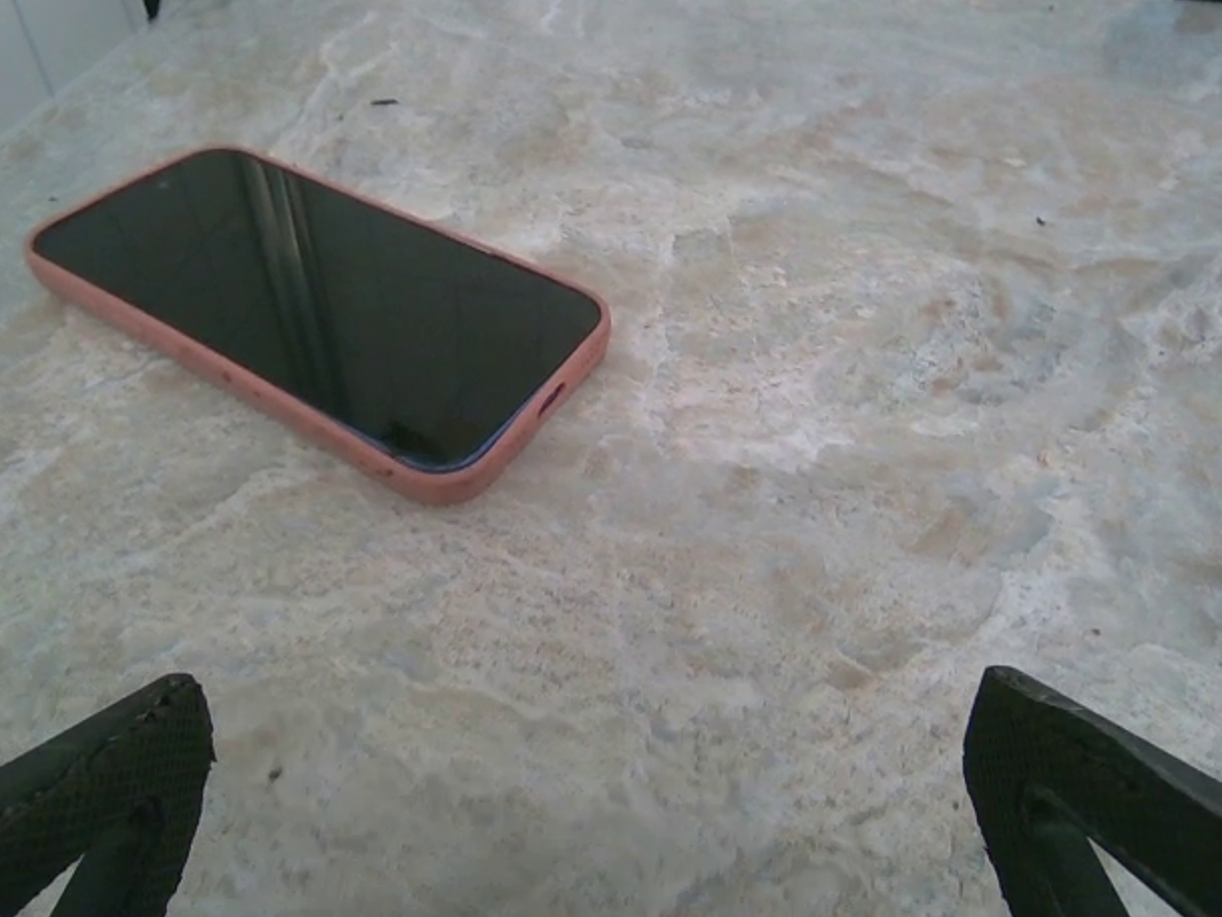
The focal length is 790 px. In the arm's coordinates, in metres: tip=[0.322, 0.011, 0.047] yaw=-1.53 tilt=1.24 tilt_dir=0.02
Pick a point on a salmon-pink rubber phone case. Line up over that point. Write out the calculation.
Salmon-pink rubber phone case: at (455, 485)
Spot straight below the gripper: (570, 831)
Offset right in the image ≈ -0.024 m
Offset up in the image ≈ 0.066 m
Image right, in the arm's axes = (cos(yaw), sin(yaw)) = (cos(-1.53), sin(-1.53)) = (0.041, -0.999)
Image up, in the arm's axes = (-sin(yaw), cos(yaw)) = (0.999, 0.041)
Move = offset right × image right + offset up × image up = -0.024 × (0.041, -0.999) + 0.066 × (0.999, 0.041) = (0.065, 0.027) m
New position = tip + move = (0.322, 0.011) + (0.065, 0.027) = (0.387, 0.038) m
Length of the move = √(0.065² + 0.027²) = 0.070 m
Already lined up (within 0.02 m)? 0.070 ≥ 0.02, so no
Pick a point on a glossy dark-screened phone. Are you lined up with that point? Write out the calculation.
Glossy dark-screened phone: at (402, 340)
Spot straight below the gripper: (570, 831)
Offset right in the image ≈ -0.042 m
Offset up in the image ≈ 0.106 m
Image right, in the arm's axes = (cos(yaw), sin(yaw)) = (cos(-1.53), sin(-1.53)) = (0.041, -0.999)
Image up, in the arm's axes = (-sin(yaw), cos(yaw)) = (0.999, 0.041)
Move = offset right × image right + offset up × image up = -0.042 × (0.041, -0.999) + 0.106 × (0.999, 0.041) = (0.104, 0.046) m
New position = tip + move = (0.322, 0.011) + (0.104, 0.046) = (0.426, 0.057) m
Length of the move = √(0.104² + 0.046²) = 0.114 m
Lined up (within 0.02 m)? 0.114 ≥ 0.02, so no
